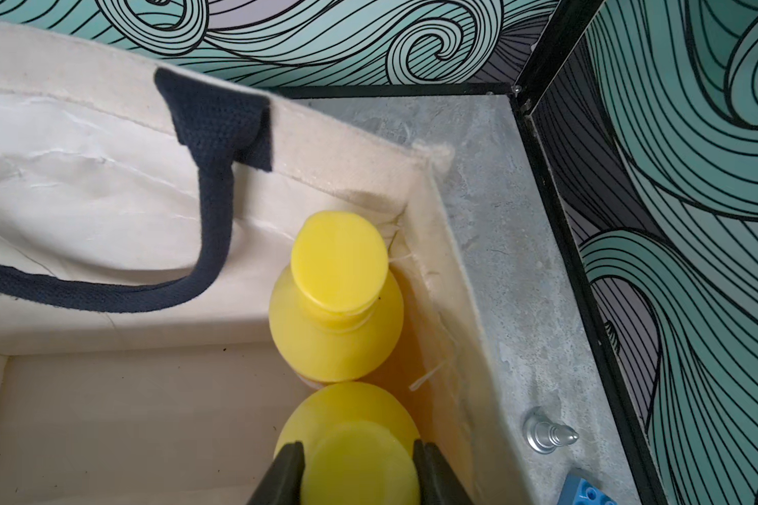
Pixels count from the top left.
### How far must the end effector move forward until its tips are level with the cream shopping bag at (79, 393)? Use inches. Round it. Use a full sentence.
For the fingertips to be even with the cream shopping bag at (79, 393), the arm must advance 6 inches.

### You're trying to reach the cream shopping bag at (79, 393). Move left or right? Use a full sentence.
Compared with the jaws, the cream shopping bag at (79, 393) is off to the left.

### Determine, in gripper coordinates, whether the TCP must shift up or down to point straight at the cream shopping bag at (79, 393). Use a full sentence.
In the end effector's frame, the vertical direction toward the cream shopping bag at (79, 393) is down.

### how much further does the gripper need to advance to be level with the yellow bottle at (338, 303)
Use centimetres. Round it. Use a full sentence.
The remaining forward travel before the fingers are even with the yellow bottle at (338, 303) is 2 centimetres.

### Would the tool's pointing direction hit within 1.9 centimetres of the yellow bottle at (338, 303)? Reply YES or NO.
NO.

